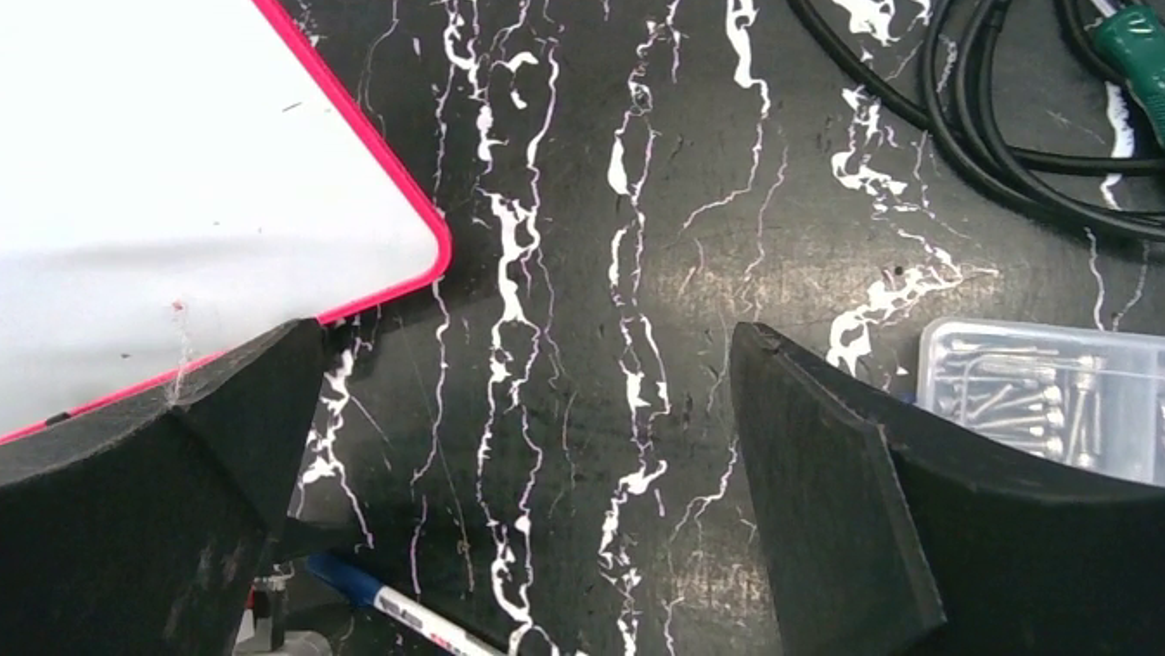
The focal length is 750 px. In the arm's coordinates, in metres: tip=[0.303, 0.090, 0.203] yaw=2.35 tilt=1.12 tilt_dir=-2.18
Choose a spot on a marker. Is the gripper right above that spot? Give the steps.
Marker: at (367, 594)
Where the gripper would land: (691, 374)
Error right in the image ~ -0.154 m
Error up in the image ~ -0.098 m
Image right, in the arm's axes = (cos(yaw), sin(yaw)) = (cos(2.35), sin(2.35)) = (-0.703, 0.711)
Image up, in the arm's axes = (-sin(yaw), cos(yaw)) = (-0.711, -0.703)
Move = error right * image right + error up * image up = -0.154 * (-0.703, 0.711) + (-0.098) * (-0.711, -0.703) = (0.178, -0.041) m
Target = tip + move = (0.303, 0.090) + (0.178, -0.041) = (0.481, 0.049) m
Length of the move = sqrt(0.178**2 + (-0.041)**2) = 0.183 m
Lined up (within 0.02 m)? 0.183 >= 0.02, so no
